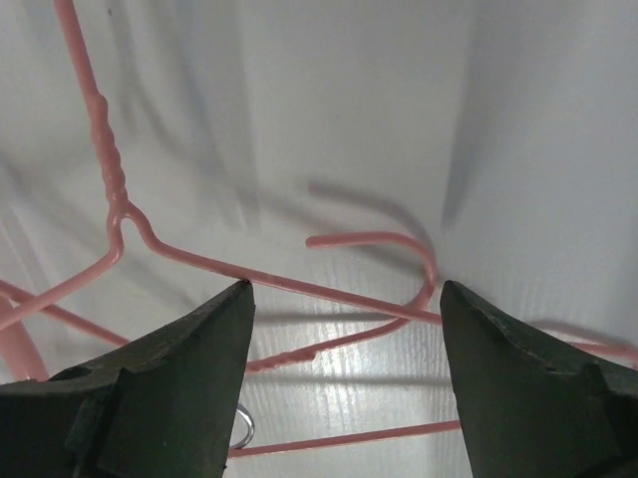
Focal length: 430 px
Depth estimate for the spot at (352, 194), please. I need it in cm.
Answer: ~14.8 cm
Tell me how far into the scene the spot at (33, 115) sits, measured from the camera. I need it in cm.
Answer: ~14.0 cm
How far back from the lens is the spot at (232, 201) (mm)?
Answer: ~152 mm
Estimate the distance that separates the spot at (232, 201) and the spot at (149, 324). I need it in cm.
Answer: ~7.3 cm
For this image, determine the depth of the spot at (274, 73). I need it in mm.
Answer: ~128 mm
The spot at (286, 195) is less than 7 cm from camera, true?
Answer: no
